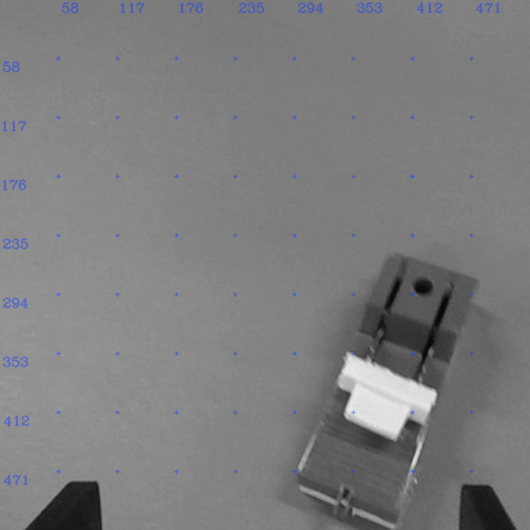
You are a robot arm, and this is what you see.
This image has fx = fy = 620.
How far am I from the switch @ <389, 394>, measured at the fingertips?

8.8 cm.

